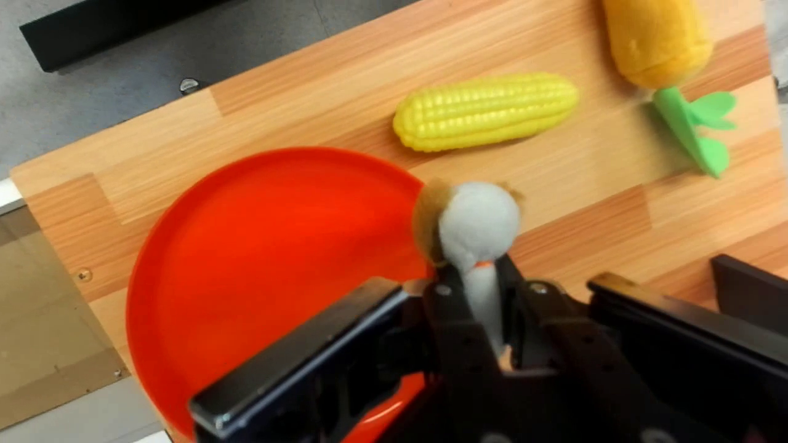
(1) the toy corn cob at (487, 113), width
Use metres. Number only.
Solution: 0.032
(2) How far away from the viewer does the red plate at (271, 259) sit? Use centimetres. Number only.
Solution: 24.7
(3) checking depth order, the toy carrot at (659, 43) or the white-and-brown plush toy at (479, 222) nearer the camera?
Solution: white-and-brown plush toy
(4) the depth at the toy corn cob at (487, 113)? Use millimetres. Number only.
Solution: 221
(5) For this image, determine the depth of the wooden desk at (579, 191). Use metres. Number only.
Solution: 0.256
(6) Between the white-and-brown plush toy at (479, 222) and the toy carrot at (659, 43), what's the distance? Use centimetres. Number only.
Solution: 15.3
